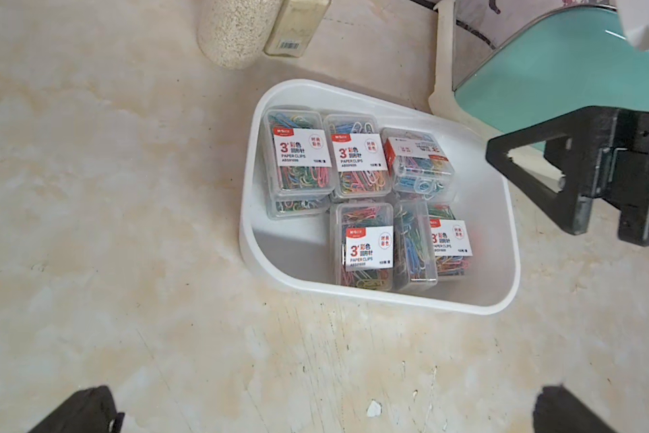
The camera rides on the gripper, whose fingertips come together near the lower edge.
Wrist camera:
With respect to the gripper tips, the lateral displacement of the white storage box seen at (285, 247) is 2.4 cm to the left.
To be level with the white storage box, the gripper must still advance 24.4 cm.
